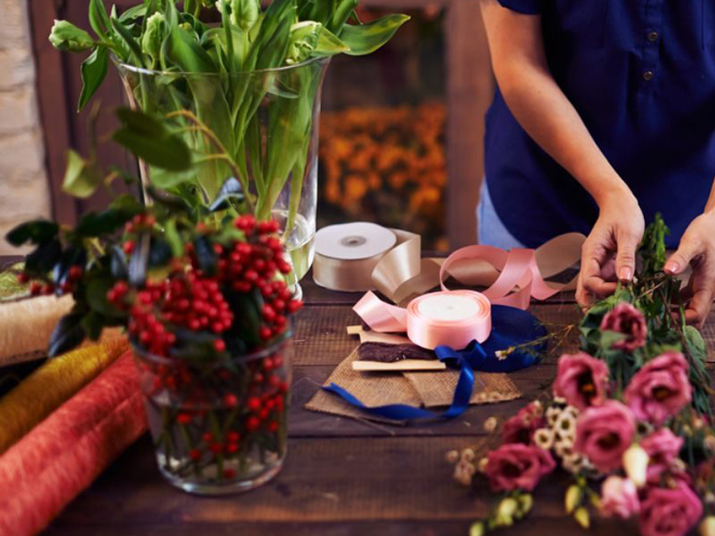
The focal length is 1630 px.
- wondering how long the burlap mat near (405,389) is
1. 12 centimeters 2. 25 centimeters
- 2. 25 centimeters
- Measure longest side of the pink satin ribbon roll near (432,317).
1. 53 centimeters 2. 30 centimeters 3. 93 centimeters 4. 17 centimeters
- 4. 17 centimeters
